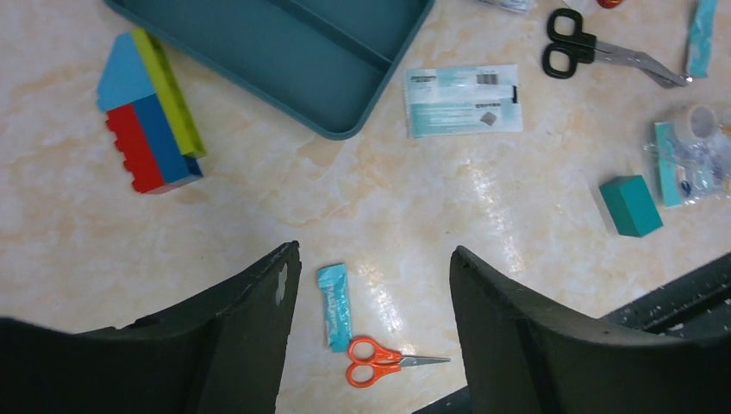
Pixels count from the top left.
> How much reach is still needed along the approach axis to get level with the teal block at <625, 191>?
~13.4 centimetres
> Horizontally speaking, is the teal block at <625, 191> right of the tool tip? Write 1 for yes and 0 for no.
1
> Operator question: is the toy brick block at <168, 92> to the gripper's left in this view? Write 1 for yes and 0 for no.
1
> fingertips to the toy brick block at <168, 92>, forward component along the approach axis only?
~15.5 centimetres
